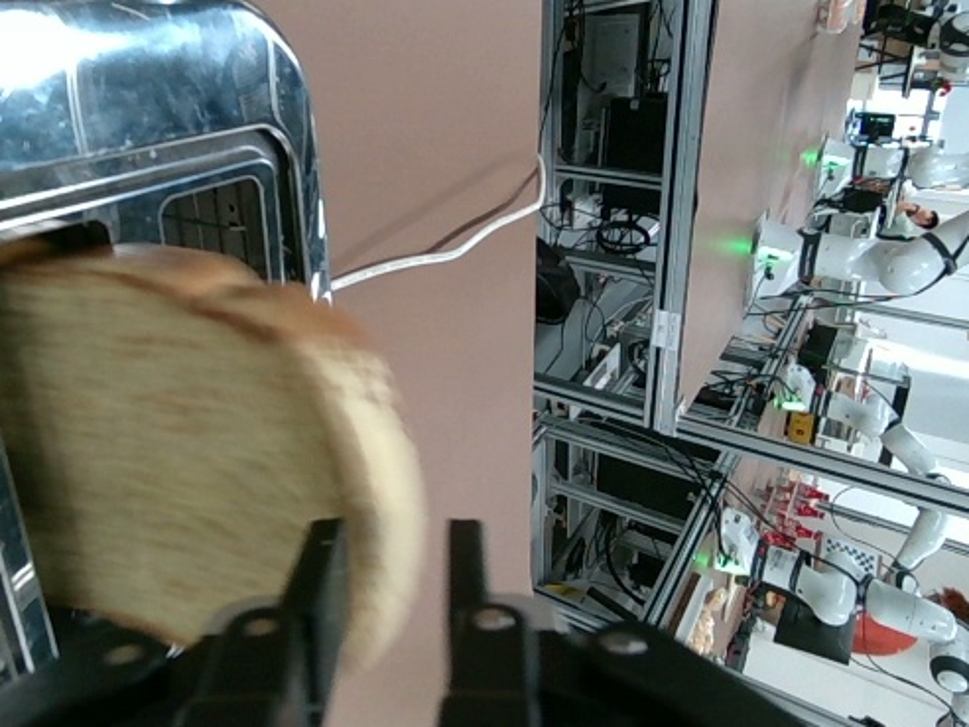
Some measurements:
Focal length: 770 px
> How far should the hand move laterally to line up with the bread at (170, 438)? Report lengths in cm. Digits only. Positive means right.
-5.3
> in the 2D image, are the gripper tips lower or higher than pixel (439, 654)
higher
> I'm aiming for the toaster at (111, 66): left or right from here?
left
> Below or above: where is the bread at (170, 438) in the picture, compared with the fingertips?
above
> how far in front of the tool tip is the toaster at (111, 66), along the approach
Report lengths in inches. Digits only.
1.2
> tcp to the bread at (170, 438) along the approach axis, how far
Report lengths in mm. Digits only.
15
